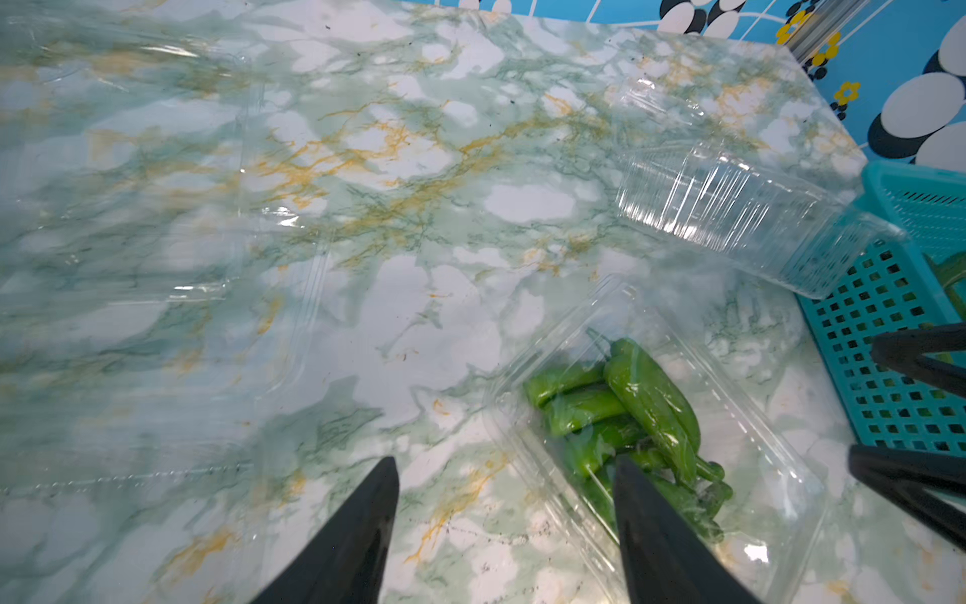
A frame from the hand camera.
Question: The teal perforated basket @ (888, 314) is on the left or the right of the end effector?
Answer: right

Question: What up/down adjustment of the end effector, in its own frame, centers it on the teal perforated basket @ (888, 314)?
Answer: down by 52 mm

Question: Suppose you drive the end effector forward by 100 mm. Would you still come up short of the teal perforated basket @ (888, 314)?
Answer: yes

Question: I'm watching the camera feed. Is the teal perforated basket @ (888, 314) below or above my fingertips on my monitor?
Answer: above

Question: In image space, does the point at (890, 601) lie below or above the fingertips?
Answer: below

